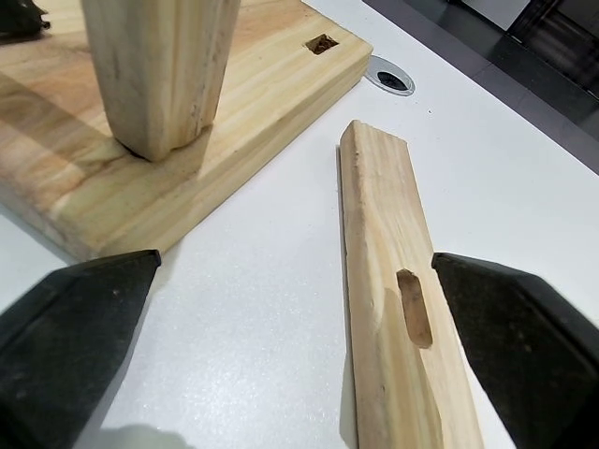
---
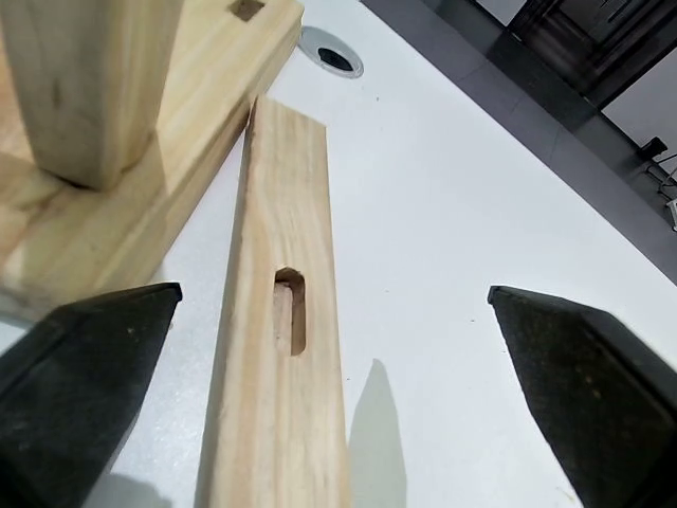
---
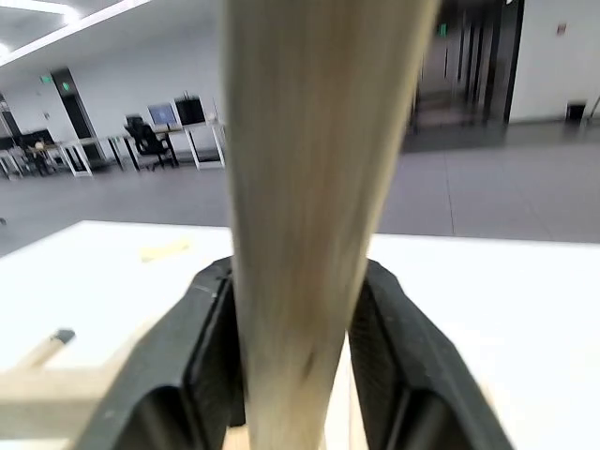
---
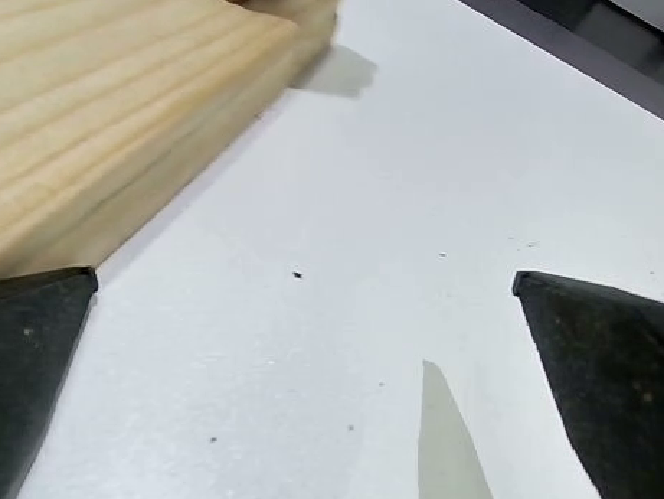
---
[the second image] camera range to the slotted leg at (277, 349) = 3.8 inches
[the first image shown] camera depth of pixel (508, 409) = 2.5 inches
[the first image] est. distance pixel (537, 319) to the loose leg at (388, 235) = 2.9 inches
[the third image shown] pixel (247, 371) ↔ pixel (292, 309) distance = 1.0 inches
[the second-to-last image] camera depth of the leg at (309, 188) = 2.0 inches
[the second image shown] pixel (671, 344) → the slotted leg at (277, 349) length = 13.8 inches
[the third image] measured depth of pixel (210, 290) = 2.7 inches
